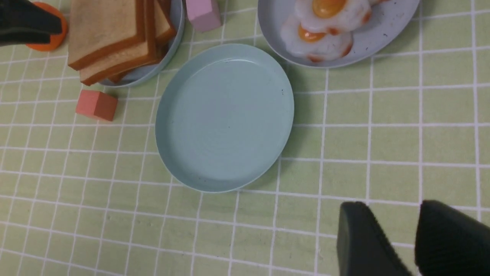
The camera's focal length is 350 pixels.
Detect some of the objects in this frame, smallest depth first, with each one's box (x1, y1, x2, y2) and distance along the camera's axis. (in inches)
- gray plate: [258, 0, 420, 68], 15.0 in
- orange round object: [298, 24, 327, 43], 16.0 in
- fried egg: [280, 15, 353, 62], 16.2 in
- light blue plate: [155, 44, 294, 192], 17.1 in
- toast bread slice: [80, 0, 157, 86], 17.3 in
- toast bread slice: [67, 0, 145, 70], 18.0 in
- toast bread slice: [155, 0, 177, 46], 18.0 in
- red cube: [75, 90, 118, 122], 18.8 in
- gray plate: [100, 0, 185, 88], 19.4 in
- toast bread slice: [107, 45, 168, 84], 19.5 in

